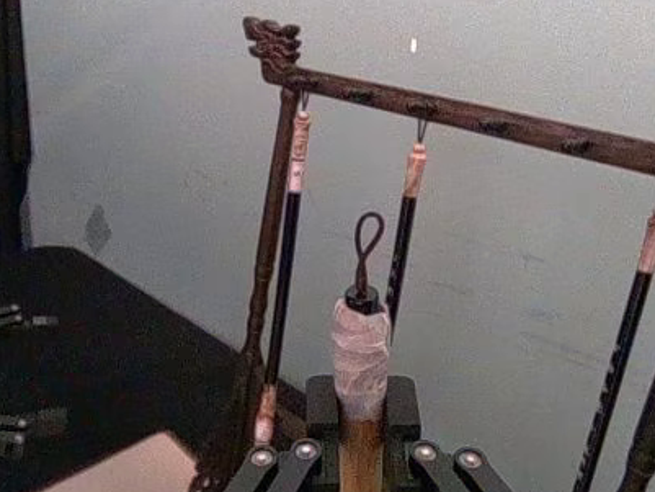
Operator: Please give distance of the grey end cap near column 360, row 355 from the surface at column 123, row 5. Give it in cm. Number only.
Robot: 72.7
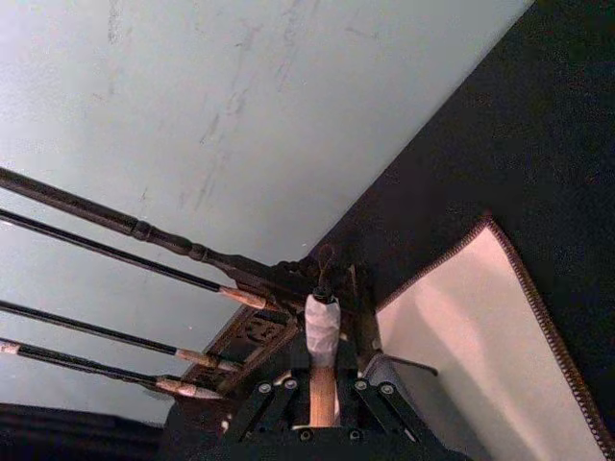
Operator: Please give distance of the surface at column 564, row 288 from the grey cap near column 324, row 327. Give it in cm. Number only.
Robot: 14.3
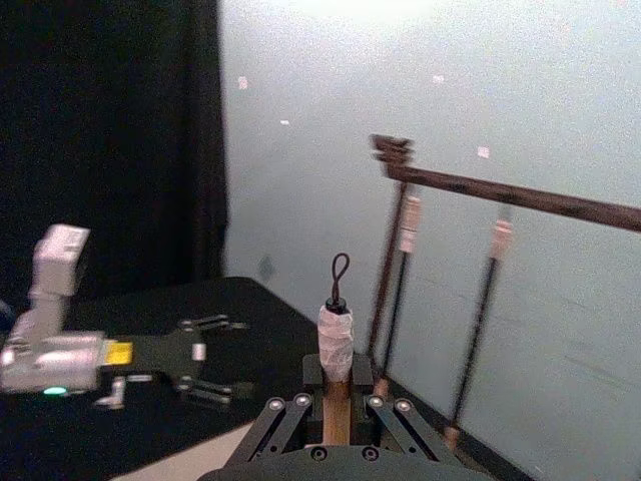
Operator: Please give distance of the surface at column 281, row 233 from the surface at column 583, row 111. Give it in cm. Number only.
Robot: 57.4
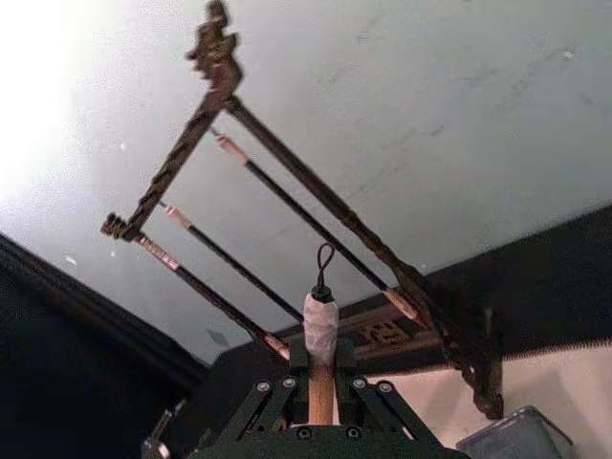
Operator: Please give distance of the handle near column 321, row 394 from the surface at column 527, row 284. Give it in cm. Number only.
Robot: 31.8
